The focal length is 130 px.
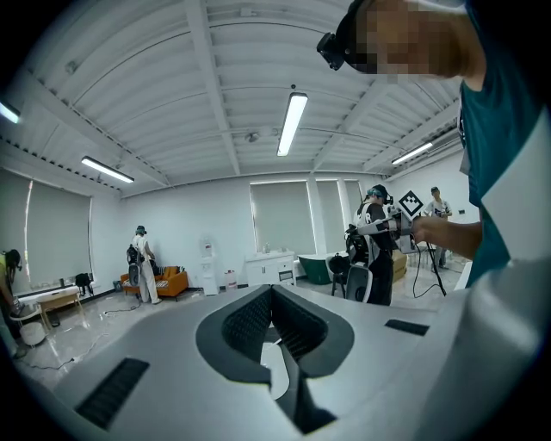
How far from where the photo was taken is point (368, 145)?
2.535m

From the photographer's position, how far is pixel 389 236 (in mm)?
284

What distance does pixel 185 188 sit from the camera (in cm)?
310.5

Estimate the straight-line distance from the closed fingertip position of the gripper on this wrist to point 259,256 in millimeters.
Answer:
2869

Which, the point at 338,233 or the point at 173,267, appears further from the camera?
the point at 338,233

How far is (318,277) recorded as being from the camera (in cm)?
272.2

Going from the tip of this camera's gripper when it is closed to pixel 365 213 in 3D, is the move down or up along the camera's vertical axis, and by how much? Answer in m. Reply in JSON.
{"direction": "up", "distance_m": 0.122}

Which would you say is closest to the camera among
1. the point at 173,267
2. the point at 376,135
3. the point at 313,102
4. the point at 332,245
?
the point at 313,102

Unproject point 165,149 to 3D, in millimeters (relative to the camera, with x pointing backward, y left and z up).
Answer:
(-1795, 2018, 1311)

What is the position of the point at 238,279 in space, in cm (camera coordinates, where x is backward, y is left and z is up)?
(-304.6, 93.6, -149.7)

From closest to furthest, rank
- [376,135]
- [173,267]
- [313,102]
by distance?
[313,102]
[376,135]
[173,267]

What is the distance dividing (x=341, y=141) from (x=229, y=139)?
2063 millimetres

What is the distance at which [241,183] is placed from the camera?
3349 mm

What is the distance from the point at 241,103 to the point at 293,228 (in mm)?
2913

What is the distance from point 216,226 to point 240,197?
3.207 ft

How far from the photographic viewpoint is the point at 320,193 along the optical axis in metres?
3.689

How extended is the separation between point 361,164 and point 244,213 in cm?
393.6

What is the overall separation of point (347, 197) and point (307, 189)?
51.56 inches

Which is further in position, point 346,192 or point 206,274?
point 346,192

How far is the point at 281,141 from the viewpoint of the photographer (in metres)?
1.827

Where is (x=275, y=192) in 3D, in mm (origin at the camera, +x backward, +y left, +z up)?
(-3504, -21, 764)

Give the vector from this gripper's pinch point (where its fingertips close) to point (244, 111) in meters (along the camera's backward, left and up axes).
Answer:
(-1.399, 0.452, 1.611)

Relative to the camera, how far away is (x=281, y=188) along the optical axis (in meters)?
3.538

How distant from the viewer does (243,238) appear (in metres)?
3.195

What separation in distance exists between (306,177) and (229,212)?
7.869ft

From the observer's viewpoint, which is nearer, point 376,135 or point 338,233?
point 376,135

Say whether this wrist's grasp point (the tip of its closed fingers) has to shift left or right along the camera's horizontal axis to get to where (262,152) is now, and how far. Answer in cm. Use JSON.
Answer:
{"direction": "left", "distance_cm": 29.4}
